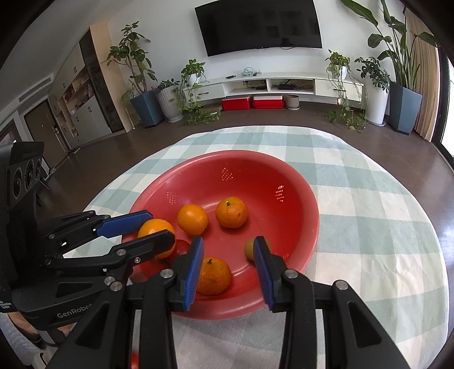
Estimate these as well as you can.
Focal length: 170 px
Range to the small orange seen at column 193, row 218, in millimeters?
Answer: Roughly 186 millimeters.
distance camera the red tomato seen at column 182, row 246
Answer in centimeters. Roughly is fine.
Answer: Roughly 17 centimeters.
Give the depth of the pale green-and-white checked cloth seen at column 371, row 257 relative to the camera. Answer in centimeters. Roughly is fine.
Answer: Roughly 13 centimeters.
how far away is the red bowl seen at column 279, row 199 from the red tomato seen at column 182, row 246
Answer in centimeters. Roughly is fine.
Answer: Roughly 12 centimeters.
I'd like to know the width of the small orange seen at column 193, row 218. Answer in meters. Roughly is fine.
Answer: Roughly 0.03 meters.
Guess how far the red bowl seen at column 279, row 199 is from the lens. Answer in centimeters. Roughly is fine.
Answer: Roughly 19 centimeters.
